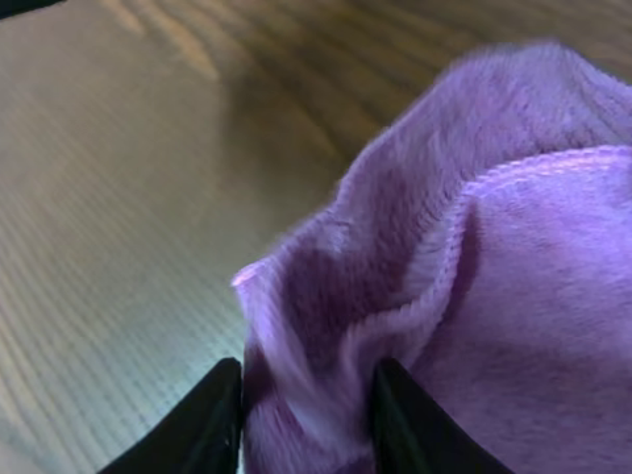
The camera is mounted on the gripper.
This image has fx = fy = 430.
### What is the forward (approach-axis) distance from the jaw tips to the lilac terry cloth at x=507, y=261 in millimetres? A rough figure will do.
43 mm

### How far left or right of the fingertips is the lilac terry cloth in millimetres? A rough figure will do.
right: 62 mm

### on the wrist cam picture how far up or down is the lilac terry cloth from where the fingers aim
(Unit: millimetres) A rough figure will do.
up: 10 mm

